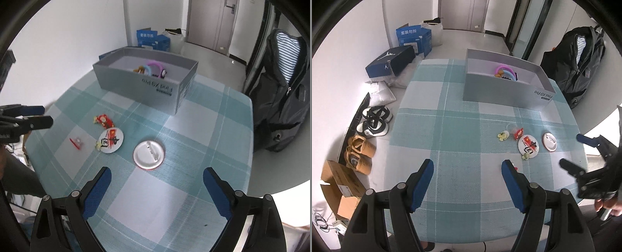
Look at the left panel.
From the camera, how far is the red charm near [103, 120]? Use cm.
16.6 cm.
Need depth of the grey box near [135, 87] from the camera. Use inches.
7.0 in.
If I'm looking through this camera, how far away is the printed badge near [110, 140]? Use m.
0.160 m.
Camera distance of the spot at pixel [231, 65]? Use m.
1.286 m.
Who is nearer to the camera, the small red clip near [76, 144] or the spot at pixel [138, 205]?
The spot at pixel [138, 205].
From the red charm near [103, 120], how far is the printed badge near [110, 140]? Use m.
0.034 m.
